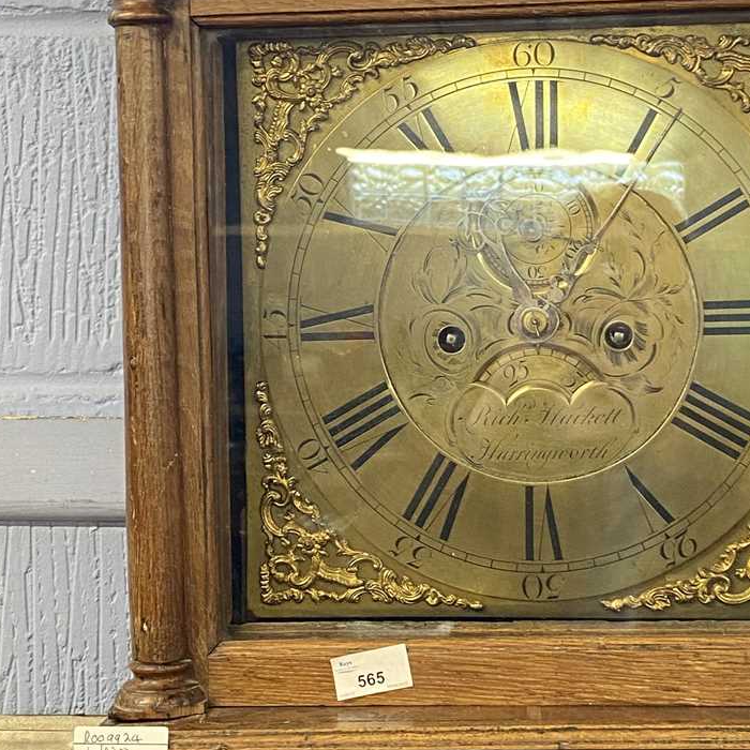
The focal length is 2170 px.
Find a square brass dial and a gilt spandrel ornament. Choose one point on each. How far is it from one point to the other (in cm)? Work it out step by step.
Square brass dial: pixel (529, 319), depth ≈ 112.8 cm
Gilt spandrel ornament: pixel (314, 100), depth ≈ 113.7 cm
Offset in the image plane ≈ 16.1 cm
Depth offset = 113.7 - 112.8 = 0.9 cm
Distance = √(offset in the image plane² + depth offset²) = √(16.1² + 0.9²) = 16.1 cm
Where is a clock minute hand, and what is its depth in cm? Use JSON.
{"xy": [599, 235], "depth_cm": 112.8}
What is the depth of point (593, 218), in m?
1.129
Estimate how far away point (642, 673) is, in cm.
111.8
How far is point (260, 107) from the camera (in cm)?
113.7
